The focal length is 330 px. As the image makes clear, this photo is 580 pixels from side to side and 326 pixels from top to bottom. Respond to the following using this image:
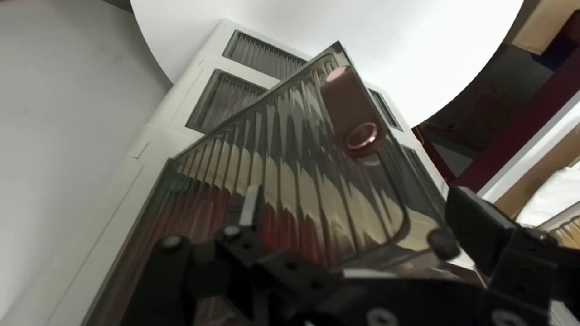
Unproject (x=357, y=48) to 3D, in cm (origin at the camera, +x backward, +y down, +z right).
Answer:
(-79.2, -27.7, 15.6)

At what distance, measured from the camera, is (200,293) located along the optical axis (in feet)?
0.367

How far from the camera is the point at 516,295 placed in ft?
0.266

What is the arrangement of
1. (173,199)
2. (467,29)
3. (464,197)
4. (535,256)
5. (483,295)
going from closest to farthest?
(483,295) < (535,256) < (464,197) < (173,199) < (467,29)

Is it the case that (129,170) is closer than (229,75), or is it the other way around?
(129,170)

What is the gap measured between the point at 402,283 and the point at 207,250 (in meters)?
0.064

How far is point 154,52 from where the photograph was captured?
2.711 feet

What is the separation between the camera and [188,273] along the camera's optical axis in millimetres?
99

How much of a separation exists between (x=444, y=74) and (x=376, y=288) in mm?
844

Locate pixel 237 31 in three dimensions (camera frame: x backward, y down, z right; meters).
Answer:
(-0.745, -0.300, -0.122)

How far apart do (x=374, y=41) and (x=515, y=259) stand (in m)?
0.764

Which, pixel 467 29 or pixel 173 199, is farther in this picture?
pixel 467 29

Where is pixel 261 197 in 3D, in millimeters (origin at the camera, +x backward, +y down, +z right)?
(-146, 14, -14)

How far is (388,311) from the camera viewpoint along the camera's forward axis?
0.247ft

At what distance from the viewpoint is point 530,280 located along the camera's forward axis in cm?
8.7

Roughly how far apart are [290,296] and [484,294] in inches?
1.82

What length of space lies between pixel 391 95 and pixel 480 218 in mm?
776

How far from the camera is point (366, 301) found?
77mm

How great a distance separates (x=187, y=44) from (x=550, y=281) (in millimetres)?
857

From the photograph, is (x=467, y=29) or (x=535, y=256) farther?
(x=467, y=29)

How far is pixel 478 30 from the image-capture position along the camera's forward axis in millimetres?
743

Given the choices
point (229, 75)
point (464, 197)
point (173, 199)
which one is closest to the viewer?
point (464, 197)

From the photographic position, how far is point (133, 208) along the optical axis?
28.9 cm
